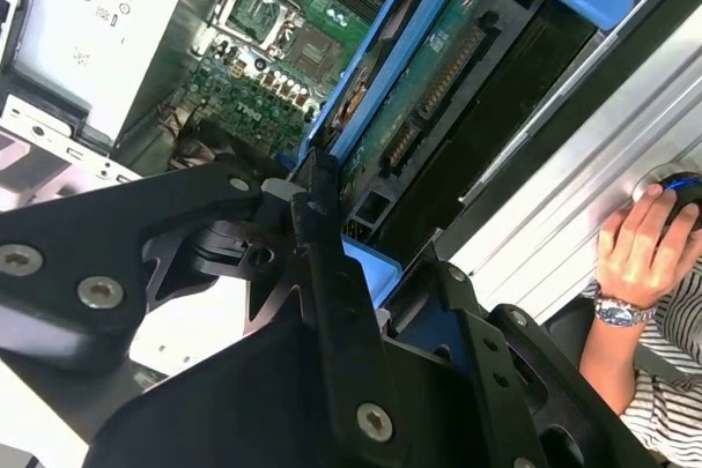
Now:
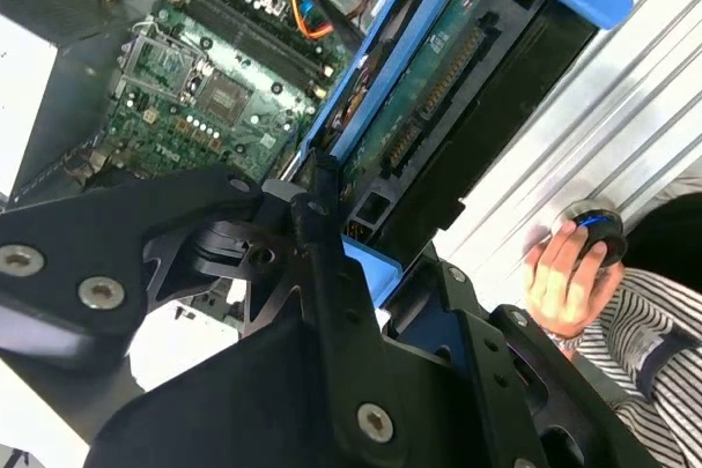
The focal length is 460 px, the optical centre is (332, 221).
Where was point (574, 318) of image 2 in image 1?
[658, 284]
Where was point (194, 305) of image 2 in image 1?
hidden
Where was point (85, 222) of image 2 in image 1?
on the gripper
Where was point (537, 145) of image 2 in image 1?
[625, 105]
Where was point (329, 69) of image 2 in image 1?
hidden
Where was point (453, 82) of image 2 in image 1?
moved
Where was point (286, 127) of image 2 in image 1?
hidden
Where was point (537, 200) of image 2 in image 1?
[619, 164]
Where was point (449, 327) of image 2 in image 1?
on the gripper
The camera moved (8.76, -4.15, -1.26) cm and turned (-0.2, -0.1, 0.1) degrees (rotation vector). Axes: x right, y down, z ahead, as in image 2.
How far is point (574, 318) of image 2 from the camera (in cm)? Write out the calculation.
Same point in image 1: (658, 284)
Lens distortion: small
Without the rotation = (658, 284) rotated by (0.2, 0.1, -0.1) degrees = (659, 282)
Shift in x = 659 - 574 = 85 px
Pixels from centre = 659 - 332 = 327 px
Depth = (focal length * move right - pixels from centre * move ahead) / shift = (460 * 8.76 - 327 * (-1.26)) / 85 = (4029.6 - (-412.02)) / 85 = 4441.62 / 85 = 52.3 cm
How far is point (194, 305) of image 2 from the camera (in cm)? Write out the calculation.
Same point in image 1: hidden, so can't triangulate
Depth ≈ 38.5 cm
